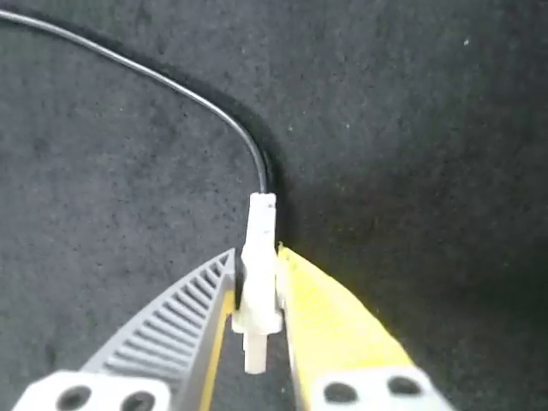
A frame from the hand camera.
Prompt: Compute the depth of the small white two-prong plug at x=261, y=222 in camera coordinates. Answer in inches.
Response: Its depth is about 4.7 inches.

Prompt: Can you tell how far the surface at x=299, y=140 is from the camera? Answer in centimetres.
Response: Estimated at 11.9 centimetres.

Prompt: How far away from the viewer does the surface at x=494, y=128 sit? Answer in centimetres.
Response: Close to 10.9 centimetres.

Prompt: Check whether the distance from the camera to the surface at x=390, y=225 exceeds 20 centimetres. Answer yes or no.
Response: no

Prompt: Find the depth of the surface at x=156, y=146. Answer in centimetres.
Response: The depth is 12.8 centimetres.

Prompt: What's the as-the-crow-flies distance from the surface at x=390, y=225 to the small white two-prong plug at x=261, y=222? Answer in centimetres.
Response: Close to 4.0 centimetres.

